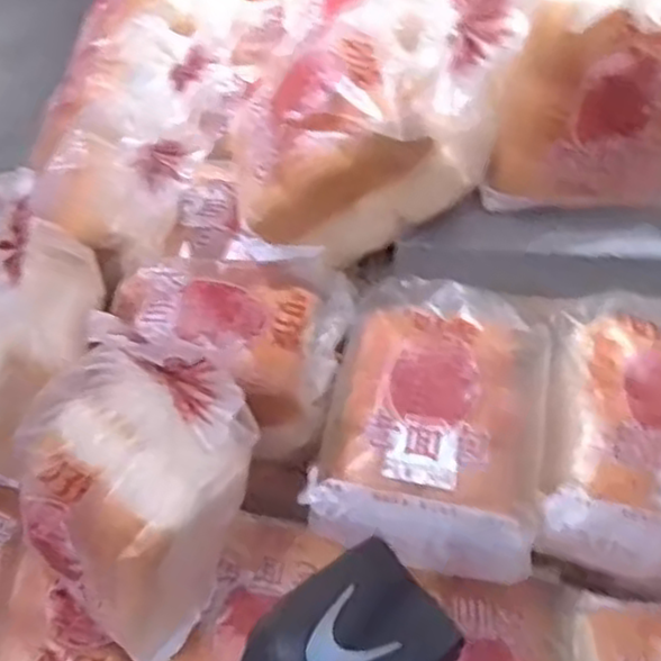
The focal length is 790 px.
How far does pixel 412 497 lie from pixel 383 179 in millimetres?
230

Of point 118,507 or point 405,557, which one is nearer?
point 118,507

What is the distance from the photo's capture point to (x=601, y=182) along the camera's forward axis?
24.35 inches

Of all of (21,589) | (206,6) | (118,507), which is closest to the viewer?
(118,507)

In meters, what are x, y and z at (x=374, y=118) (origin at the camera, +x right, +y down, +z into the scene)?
(0.030, -0.146, 0.549)

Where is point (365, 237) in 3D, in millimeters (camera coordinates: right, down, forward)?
(27, -74, 629)

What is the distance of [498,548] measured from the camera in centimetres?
54.2

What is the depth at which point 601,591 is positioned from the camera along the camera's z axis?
2.053ft

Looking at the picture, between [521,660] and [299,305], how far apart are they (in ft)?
0.991

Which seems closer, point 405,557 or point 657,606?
point 405,557

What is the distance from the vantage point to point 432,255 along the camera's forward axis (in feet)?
2.089

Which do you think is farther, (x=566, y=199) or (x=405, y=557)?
(x=566, y=199)

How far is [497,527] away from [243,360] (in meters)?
0.210

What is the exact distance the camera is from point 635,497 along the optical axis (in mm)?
553

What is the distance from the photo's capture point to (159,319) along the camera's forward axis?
610mm

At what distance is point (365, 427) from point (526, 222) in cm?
21.7

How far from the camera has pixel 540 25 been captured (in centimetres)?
52.1

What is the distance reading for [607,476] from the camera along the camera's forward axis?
1.821ft

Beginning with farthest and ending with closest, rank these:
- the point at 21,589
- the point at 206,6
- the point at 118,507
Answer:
the point at 206,6 > the point at 21,589 > the point at 118,507

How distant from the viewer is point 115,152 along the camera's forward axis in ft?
2.059

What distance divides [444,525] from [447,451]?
0.050 m

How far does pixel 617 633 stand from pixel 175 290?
41.5cm

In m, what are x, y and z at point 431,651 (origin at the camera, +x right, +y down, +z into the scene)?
(0.044, 0.143, 0.362)
